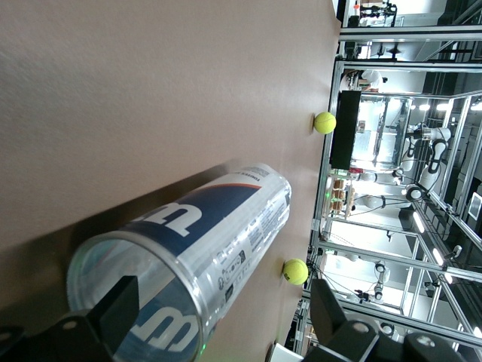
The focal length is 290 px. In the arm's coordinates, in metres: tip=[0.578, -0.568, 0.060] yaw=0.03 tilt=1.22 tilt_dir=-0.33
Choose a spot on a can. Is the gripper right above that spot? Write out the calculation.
Can: pixel (193, 252)
Going straight down, the gripper lands at: (225, 294)
Error right in the picture ≈ -0.012 m
Error up in the picture ≈ 0.035 m
Picture right, in the arm's axes = (cos(yaw), sin(yaw)) = (cos(0.03), sin(0.03)) = (1.000, 0.030)
Picture up, in the arm's axes = (-sin(yaw), cos(yaw)) = (-0.030, 1.000)
Move = error right × picture right + error up × picture up = -0.012 × (1.000, 0.030) + 0.035 × (-0.030, 1.000) = (-0.013, 0.035) m
New position = tip + move = (0.578, -0.568) + (-0.013, 0.035) = (0.565, -0.533) m
Length of the move = √((-0.013)² + 0.035²) = 0.037 m
Lined up (within 0.02 m)? 0.037 ≥ 0.02, so no
